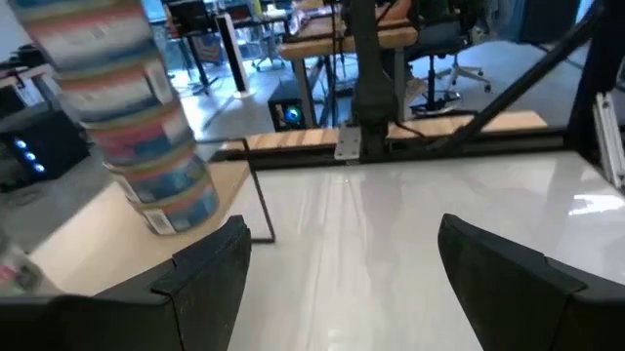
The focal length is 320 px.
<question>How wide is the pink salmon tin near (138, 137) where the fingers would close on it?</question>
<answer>Around 39 mm.</answer>
